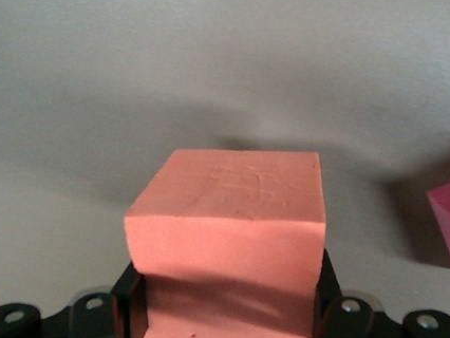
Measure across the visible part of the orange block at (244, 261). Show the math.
Physical size ≈ 6.0 cm
Edge pixels: (132, 259), (320, 264)
Size in the image = √((320 − 132)² + (264 − 259)²) = 188 px
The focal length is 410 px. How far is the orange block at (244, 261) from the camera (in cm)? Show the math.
Distance from the camera = focal length × physical size / size in the image = 410 × 6.0 / 188 = 13.1 cm
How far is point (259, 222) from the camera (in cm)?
12.3
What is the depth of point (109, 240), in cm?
24.7
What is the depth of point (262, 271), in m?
0.129
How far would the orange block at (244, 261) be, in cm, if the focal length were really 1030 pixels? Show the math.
Distance from the camera = focal length × physical size / size in the image = 1030 × 6.0 / 188 = 32.9 cm
